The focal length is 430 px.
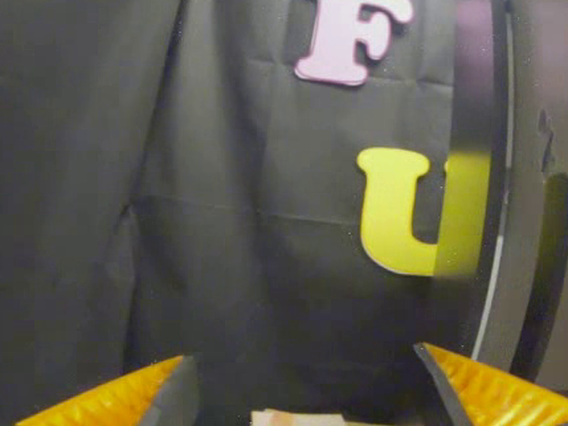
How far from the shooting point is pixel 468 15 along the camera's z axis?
48.7cm

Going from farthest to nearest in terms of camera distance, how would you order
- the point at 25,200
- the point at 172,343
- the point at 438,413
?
the point at 172,343 > the point at 25,200 > the point at 438,413

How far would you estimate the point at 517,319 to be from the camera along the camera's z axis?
0.307 meters

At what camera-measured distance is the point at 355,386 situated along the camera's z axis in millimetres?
975

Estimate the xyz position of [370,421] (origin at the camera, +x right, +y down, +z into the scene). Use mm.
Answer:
(215, 628, 969)

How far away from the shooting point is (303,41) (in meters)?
1.039

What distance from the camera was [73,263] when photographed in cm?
78.4

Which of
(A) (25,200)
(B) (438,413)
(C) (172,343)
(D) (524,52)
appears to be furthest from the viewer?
(C) (172,343)

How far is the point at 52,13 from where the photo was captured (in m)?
0.613

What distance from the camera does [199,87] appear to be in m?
0.999

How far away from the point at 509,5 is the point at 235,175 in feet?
2.435

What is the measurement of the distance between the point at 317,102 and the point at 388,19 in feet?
1.170

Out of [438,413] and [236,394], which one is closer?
[438,413]

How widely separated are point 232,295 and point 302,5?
895 millimetres

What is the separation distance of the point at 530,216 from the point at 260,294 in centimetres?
74.6

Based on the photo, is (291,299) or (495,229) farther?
(291,299)

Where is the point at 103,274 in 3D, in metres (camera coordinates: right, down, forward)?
(-0.400, 0.169, 0.885)

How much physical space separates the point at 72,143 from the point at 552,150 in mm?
784

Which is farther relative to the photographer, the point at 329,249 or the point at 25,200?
the point at 329,249

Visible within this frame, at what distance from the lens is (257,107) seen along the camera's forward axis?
101.6cm

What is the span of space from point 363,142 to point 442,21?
0.473 m

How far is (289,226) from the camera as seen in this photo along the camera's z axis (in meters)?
0.996

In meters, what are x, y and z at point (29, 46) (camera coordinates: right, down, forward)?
(-0.451, -0.308, 0.589)
